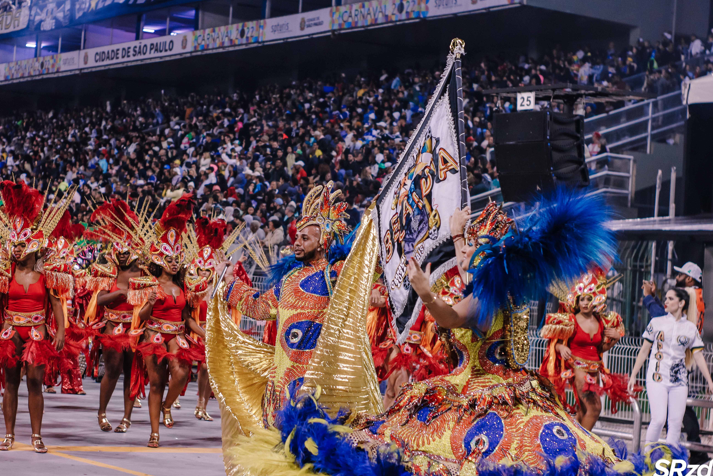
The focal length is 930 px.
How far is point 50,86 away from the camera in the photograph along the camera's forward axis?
33.2 m

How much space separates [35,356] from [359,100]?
1479 cm

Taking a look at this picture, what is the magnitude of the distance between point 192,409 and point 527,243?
822 centimetres

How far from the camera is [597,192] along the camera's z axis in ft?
14.2

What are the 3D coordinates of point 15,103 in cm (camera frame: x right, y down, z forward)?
(-1347, -532, 3645)

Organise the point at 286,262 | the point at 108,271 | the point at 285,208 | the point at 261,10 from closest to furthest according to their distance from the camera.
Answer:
the point at 286,262, the point at 108,271, the point at 285,208, the point at 261,10

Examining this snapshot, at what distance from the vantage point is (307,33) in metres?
23.9

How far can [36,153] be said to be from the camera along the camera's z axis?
28407 mm

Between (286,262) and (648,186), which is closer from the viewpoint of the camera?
(286,262)

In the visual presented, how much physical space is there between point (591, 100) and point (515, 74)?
32.8 ft

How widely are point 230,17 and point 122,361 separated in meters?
20.4

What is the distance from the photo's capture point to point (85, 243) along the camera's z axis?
1457 centimetres

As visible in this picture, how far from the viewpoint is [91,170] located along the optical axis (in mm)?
25410

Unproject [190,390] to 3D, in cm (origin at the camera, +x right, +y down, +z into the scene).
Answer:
(-247, 227, 1384)

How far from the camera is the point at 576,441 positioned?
11.7ft

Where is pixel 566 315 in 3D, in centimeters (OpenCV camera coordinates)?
(200, 74, 889)

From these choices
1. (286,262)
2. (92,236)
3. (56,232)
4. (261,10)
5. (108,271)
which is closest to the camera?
(286,262)

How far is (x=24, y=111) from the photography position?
3590cm

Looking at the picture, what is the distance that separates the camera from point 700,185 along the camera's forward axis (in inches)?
555

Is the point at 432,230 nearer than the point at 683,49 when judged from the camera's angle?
Yes

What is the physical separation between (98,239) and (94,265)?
2.40m

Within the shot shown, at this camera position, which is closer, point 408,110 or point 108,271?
point 108,271

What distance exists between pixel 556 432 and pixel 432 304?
694 millimetres
